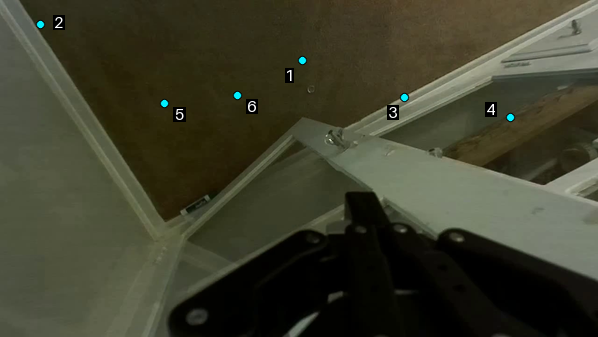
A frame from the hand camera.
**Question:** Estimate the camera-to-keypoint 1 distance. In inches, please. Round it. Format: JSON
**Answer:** {"answer_in": 39}

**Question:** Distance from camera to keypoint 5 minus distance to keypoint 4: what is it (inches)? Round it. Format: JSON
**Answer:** {"answer_in": 11}

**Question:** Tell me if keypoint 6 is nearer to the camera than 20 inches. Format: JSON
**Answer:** {"answer": false}

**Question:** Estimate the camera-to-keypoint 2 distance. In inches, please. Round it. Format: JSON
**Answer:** {"answer_in": 33}

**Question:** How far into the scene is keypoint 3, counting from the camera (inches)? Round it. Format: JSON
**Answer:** {"answer_in": 41}

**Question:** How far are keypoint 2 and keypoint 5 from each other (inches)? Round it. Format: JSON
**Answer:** {"answer_in": 13}

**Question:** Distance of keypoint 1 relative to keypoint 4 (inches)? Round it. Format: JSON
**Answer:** {"answer_in": 22}

